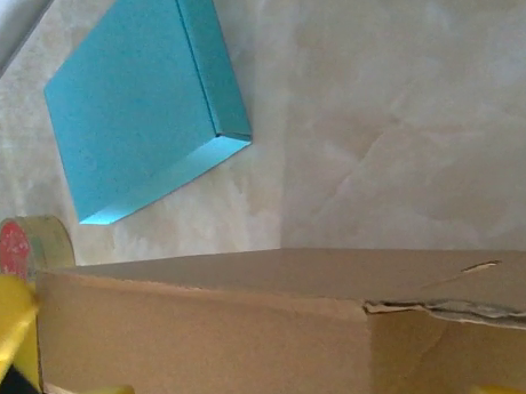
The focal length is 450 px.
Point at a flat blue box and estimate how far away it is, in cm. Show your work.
Location: (144, 86)
Endpoints: (112, 5), (170, 191)
Apparent size = sqrt((170 - 112)^2 + (191 - 5)^2) = 195 px
Physical size ≈ 13.7 cm
Distance = focal length * physical size / apparent size = 450 * 13.7 / 195 = 31.6 cm
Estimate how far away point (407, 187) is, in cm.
23.6
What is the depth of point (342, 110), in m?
0.25
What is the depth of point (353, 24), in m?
0.24
